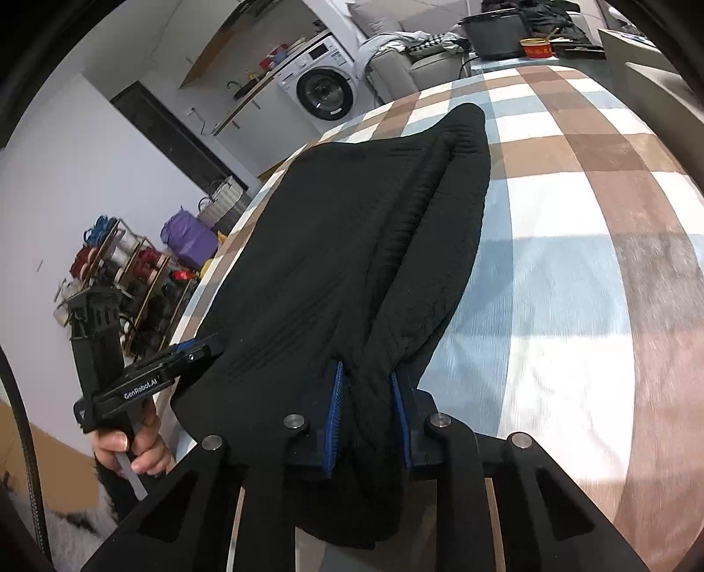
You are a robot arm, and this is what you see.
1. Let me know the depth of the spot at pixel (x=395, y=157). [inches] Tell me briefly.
The camera sees the spot at pixel (x=395, y=157) at a depth of 9.3 in.
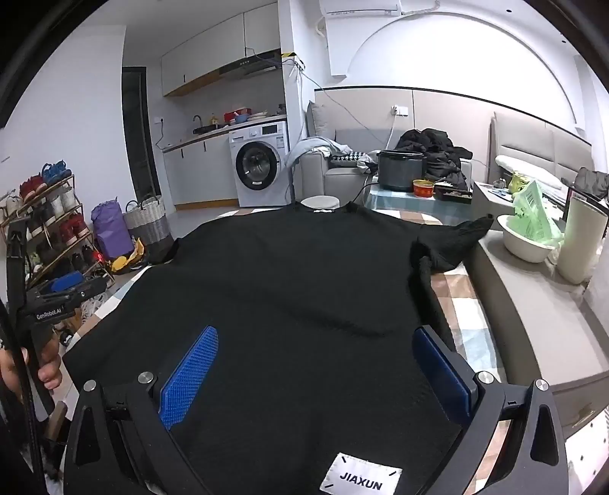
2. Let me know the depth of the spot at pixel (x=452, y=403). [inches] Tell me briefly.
The camera sees the spot at pixel (x=452, y=403) at a depth of 2.6 in.
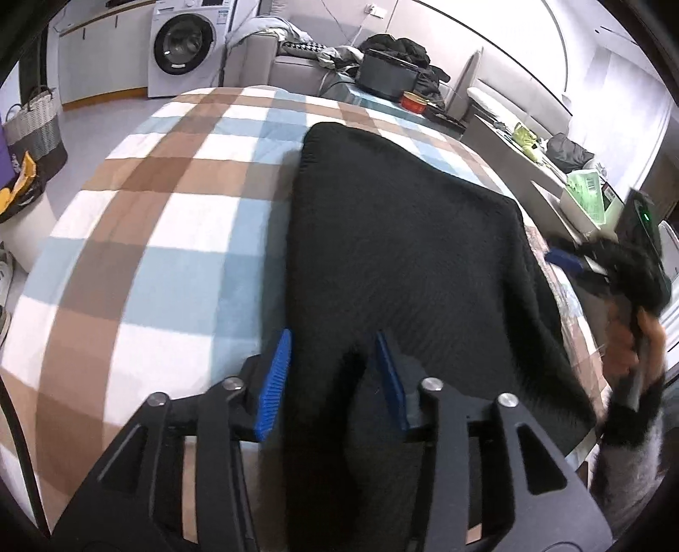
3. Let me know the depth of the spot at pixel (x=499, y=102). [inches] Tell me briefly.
The camera sees the spot at pixel (x=499, y=102) at a depth of 85.8 in.
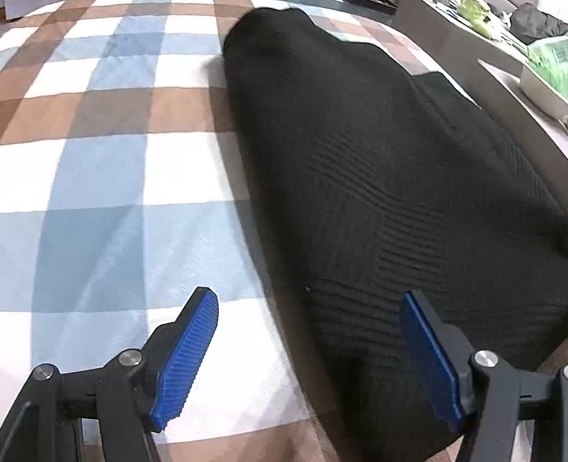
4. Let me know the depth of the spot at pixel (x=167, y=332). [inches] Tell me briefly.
The camera sees the spot at pixel (x=167, y=332) at a depth of 3.5 in.
